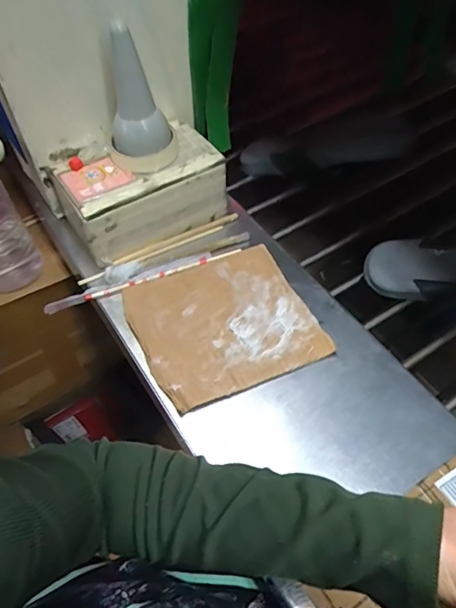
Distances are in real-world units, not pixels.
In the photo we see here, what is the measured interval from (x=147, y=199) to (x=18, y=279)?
0.268m

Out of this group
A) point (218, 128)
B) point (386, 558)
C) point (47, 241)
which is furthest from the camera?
point (47, 241)

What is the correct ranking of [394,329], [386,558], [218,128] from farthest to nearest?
[394,329] > [218,128] > [386,558]

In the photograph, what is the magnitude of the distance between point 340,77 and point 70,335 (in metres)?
0.652

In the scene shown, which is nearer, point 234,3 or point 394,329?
point 234,3

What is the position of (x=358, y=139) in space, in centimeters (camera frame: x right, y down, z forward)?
(19.2, -24.2, 69.9)

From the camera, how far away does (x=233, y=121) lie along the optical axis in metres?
0.780

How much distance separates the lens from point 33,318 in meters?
0.714

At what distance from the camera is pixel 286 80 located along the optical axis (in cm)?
78.6

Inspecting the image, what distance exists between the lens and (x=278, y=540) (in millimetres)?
273

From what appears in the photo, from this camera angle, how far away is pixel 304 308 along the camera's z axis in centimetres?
54.9

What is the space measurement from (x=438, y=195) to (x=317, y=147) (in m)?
0.212

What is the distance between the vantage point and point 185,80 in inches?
25.33

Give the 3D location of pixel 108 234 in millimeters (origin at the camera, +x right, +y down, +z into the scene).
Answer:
(-142, -82, 566)

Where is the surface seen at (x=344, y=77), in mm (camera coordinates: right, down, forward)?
(207, -403, 844)

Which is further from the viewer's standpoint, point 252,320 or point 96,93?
point 96,93

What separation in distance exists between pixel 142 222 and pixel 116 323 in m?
0.128

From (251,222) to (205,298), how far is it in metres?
0.150

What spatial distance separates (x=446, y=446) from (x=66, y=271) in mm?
541

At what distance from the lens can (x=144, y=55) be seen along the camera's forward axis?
0.557 meters

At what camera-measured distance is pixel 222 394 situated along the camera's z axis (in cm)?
48.8

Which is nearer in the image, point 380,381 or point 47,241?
point 380,381

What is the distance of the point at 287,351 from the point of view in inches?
20.35
